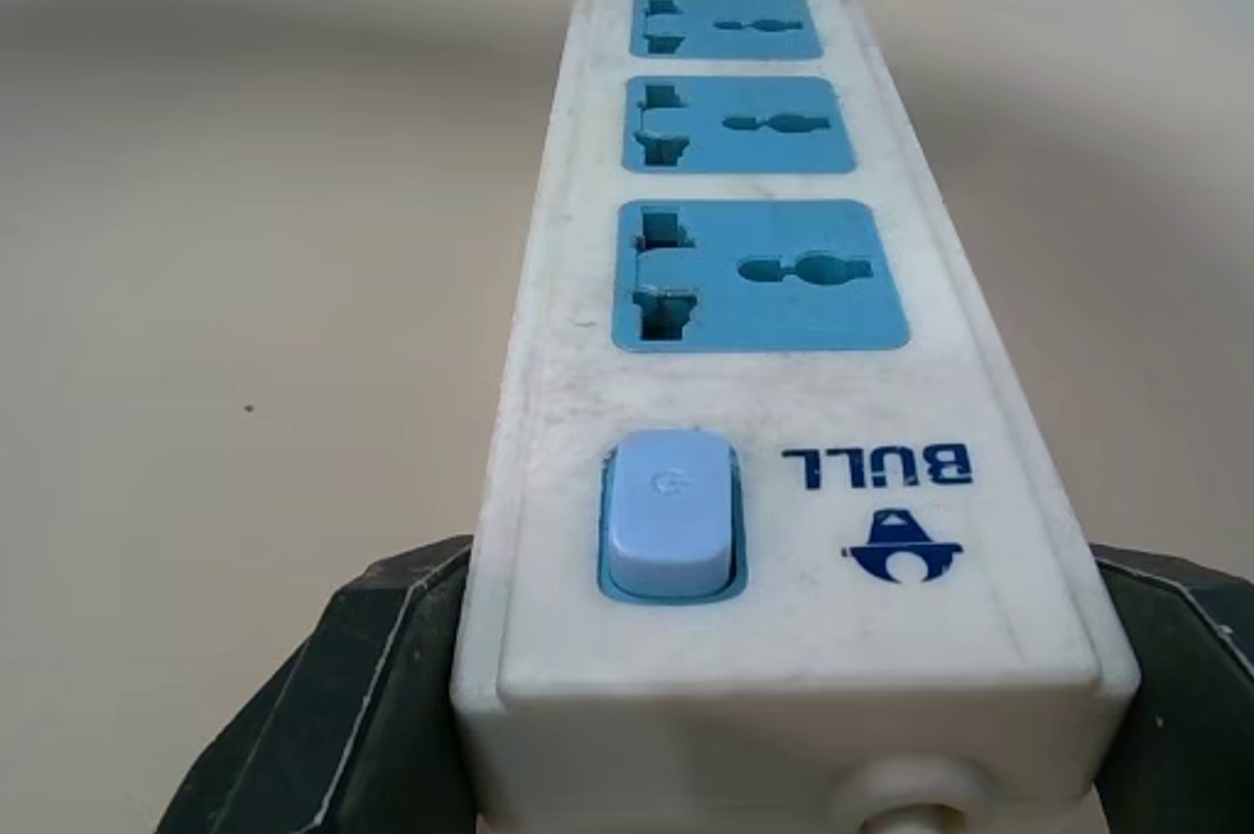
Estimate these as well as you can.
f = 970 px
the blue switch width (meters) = 0.01
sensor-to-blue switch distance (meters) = 0.08
